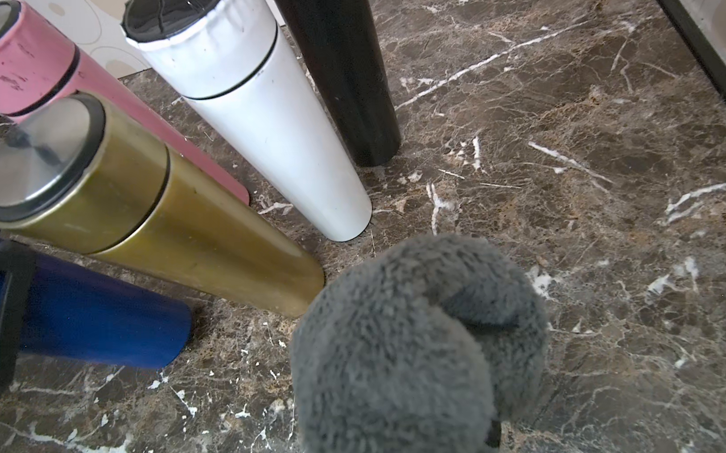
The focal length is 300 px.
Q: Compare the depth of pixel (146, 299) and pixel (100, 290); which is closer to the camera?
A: Pixel (100, 290).
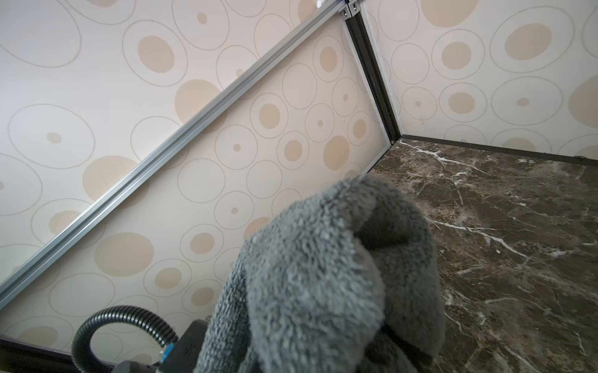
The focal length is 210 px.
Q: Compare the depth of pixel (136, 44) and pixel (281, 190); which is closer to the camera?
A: Pixel (136, 44).
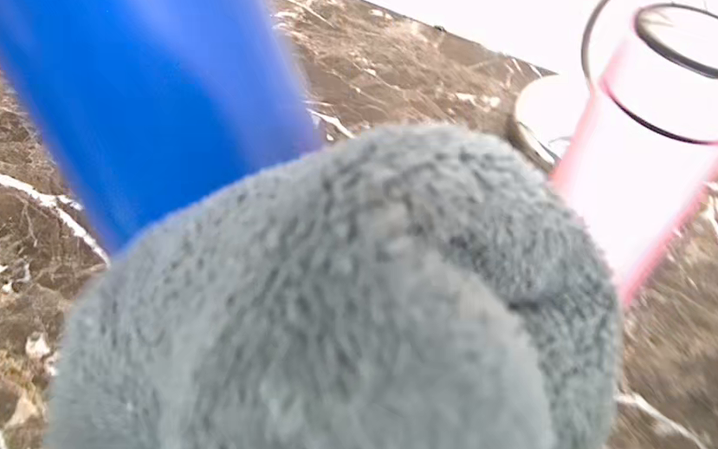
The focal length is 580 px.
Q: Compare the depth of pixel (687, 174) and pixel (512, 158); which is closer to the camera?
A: Pixel (512, 158).
